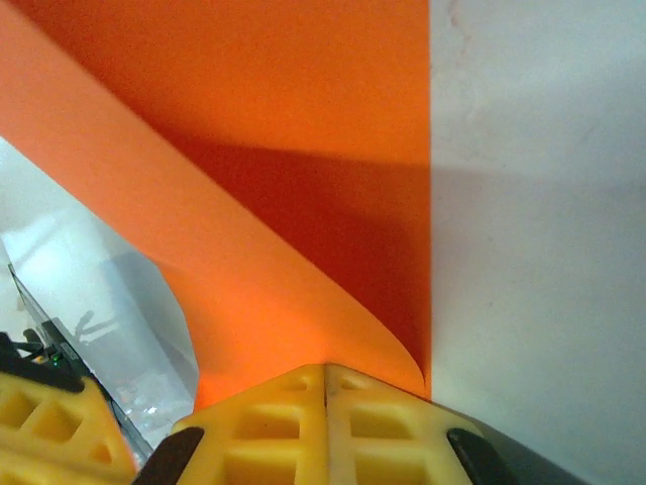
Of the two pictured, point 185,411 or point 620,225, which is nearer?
point 620,225

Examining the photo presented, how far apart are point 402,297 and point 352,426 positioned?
25 mm

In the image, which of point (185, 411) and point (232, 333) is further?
point (185, 411)

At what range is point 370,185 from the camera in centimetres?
6.4

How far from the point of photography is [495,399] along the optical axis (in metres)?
0.06

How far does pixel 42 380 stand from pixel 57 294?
0.968 ft

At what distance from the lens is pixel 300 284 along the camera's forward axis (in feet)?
0.27

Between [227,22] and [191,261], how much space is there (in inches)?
2.46

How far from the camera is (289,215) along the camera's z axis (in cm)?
7.5

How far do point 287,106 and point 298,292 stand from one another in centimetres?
3.8

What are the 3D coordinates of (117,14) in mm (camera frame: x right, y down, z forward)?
(-37, -41, 71)

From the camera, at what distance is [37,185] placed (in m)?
0.26

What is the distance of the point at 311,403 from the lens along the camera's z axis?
7.2cm

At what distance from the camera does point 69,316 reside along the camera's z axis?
1.189 feet

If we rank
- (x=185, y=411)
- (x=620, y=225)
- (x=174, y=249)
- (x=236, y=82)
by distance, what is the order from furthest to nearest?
(x=185, y=411), (x=174, y=249), (x=236, y=82), (x=620, y=225)

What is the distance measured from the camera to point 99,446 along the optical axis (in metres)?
0.11

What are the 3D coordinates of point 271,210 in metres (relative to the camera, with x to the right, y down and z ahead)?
(-0.010, -0.006, 0.077)

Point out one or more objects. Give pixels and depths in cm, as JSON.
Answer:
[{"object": "sheet", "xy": [253, 152], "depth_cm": 7.3}]
